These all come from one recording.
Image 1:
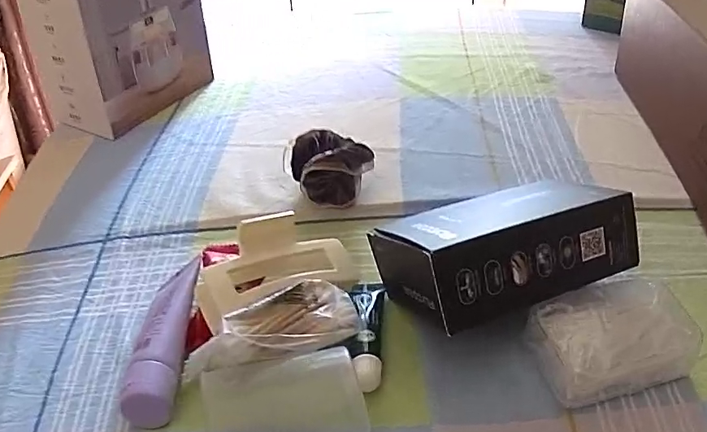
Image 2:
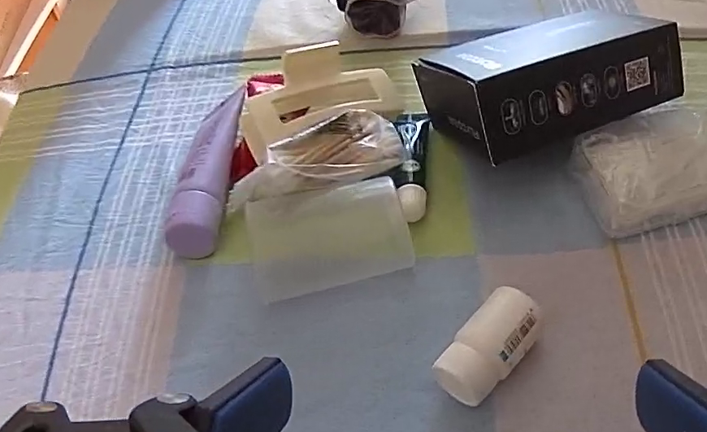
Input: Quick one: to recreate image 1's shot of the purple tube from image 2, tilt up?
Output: Yes.
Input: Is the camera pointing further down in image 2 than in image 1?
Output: Yes.
